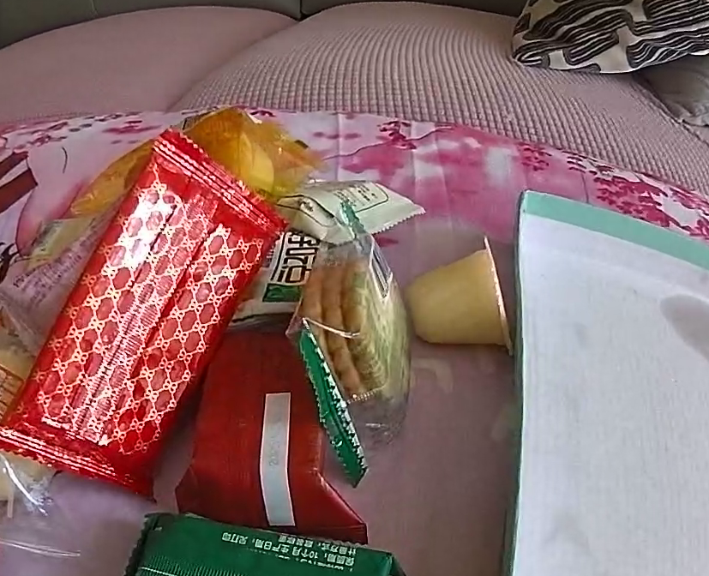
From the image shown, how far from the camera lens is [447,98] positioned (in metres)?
0.431

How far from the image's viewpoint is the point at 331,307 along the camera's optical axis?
0.154 meters

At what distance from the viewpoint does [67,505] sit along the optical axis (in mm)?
150

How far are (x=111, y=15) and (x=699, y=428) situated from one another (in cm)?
109.7

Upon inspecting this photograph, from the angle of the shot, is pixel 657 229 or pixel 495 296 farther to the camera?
pixel 657 229

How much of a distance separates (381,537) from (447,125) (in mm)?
313

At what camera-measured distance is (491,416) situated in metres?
0.185

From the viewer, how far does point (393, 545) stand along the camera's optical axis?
146 mm

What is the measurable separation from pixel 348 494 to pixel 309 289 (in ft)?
0.216

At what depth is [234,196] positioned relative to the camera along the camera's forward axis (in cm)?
18.7

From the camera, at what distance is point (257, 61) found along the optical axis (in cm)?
51.8

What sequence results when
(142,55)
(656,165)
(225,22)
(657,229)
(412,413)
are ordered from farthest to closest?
(225,22)
(142,55)
(656,165)
(657,229)
(412,413)

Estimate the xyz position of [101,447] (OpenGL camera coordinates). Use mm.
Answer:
(-79, -48, -145)

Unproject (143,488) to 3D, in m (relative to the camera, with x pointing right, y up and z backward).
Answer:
(-0.069, -0.065, -0.154)

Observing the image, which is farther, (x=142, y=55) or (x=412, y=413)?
(x=142, y=55)

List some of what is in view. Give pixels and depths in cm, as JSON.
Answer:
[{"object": "long red patterned packet", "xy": [141, 318], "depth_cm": 15.8}, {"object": "biscuit pack", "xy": [345, 327], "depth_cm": 15.0}, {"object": "jelly cup", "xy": [457, 301], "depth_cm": 19.7}, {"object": "tray", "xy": [517, 387], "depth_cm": 16.0}]

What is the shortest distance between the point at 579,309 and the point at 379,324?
118 mm

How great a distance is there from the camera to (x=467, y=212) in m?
0.286
